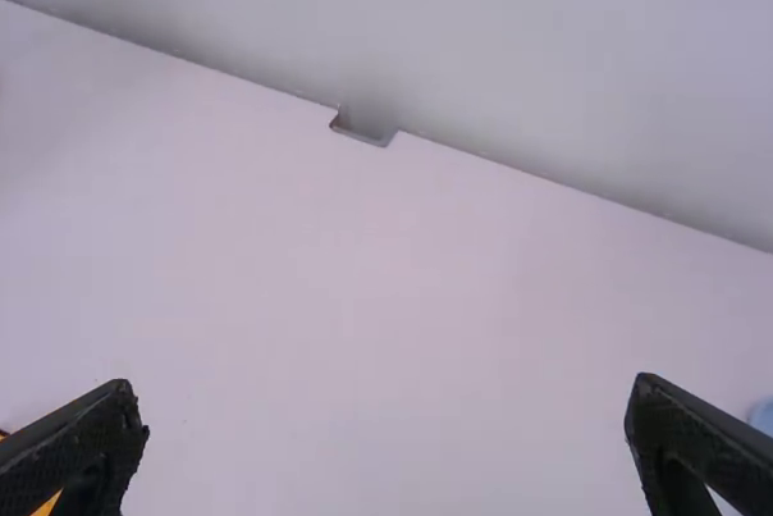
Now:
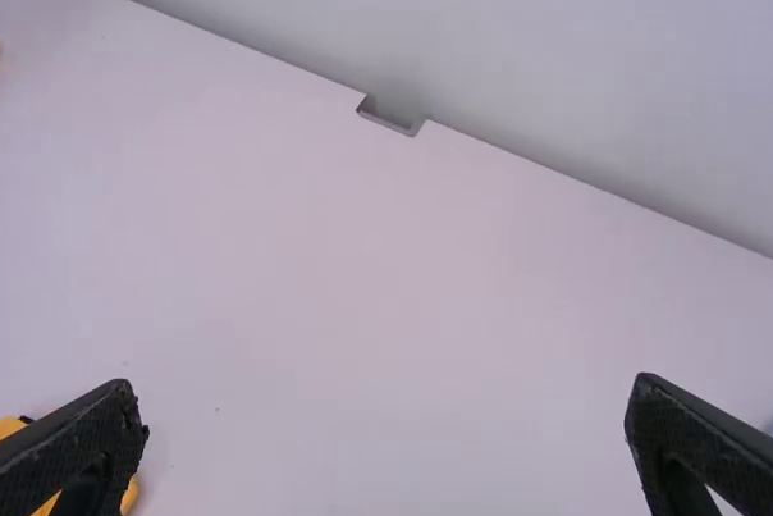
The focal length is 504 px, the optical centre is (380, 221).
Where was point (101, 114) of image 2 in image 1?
[82, 141]
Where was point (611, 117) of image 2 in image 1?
[573, 112]
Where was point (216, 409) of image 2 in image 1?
[184, 414]
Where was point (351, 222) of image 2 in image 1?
[321, 228]
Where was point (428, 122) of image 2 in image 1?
[400, 133]
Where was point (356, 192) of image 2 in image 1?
[326, 200]
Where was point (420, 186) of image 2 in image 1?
[390, 191]
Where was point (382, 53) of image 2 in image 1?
[349, 67]
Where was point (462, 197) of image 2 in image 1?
[432, 200]
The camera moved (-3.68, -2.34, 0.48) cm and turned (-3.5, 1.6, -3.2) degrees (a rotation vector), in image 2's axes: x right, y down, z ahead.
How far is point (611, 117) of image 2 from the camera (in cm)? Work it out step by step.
Same point in image 1: (573, 112)
Lens distortion: small
Without the rotation = (573, 112) rotated by (3.5, -1.6, 3.2) degrees = (566, 91)
Shift in x = 566 - 611 = -45 px
Pixels from centre = 566 - 380 = 186 px
Depth = (focal length · move right - pixels from centre · move ahead) / shift = (504 · (-3.68) - 186 · 0.48) / (-45) = (-1854.72 - 89.28) / (-45) = -1944 / (-45) = 43.2 cm
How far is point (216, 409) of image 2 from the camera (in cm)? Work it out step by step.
Same point in image 1: (184, 414)
Lens distortion: small
Without the rotation = (184, 414) rotated by (3.5, -1.6, 3.2) degrees = (162, 370)
Shift in x = 162 - 216 = -54 px
Pixels from centre = 162 - 380 = -218 px
Depth = (focal length · move right - pixels from centre · move ahead) / shift = (504 · (-3.68) - (-218) · 0.48) / (-54) = (-1854.72 - (-104.64)) / (-54) = -1750.08 / (-54) = 32.4 cm
